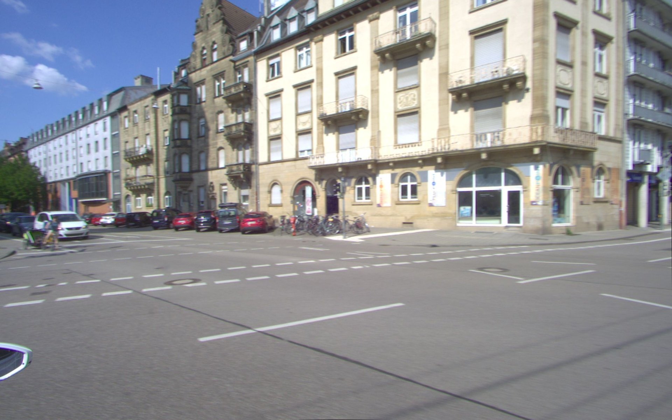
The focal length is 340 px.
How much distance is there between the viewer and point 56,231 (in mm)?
16212

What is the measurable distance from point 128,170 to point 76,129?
74.5ft

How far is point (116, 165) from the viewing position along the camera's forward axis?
2081 inches

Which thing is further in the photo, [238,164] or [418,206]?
[238,164]

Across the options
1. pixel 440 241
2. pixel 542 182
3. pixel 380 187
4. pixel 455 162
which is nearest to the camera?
pixel 440 241

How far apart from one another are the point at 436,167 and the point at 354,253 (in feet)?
37.6

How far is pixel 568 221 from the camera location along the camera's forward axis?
20.3 metres

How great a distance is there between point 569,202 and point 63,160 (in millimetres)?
82721

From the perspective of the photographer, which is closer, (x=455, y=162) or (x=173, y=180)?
(x=455, y=162)

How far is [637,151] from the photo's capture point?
77.8ft

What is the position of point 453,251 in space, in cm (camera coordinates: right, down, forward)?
(464, 133, 1361)

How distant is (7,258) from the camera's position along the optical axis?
13112 millimetres

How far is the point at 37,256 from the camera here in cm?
1350

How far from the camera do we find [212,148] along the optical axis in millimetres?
36552

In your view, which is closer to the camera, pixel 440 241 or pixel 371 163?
pixel 440 241

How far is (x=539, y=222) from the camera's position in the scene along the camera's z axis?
18.4m

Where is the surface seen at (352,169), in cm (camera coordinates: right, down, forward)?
(123, -338, 2571)

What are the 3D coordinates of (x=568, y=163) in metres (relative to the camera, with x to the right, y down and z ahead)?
(13.09, -2.86, 19.35)

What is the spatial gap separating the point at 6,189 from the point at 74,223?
68723 millimetres

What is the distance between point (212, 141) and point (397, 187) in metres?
22.4

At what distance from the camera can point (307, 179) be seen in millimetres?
28470

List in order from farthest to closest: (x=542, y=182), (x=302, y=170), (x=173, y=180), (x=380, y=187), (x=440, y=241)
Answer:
(x=173, y=180), (x=302, y=170), (x=380, y=187), (x=542, y=182), (x=440, y=241)

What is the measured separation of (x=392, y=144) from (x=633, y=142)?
16.3 metres
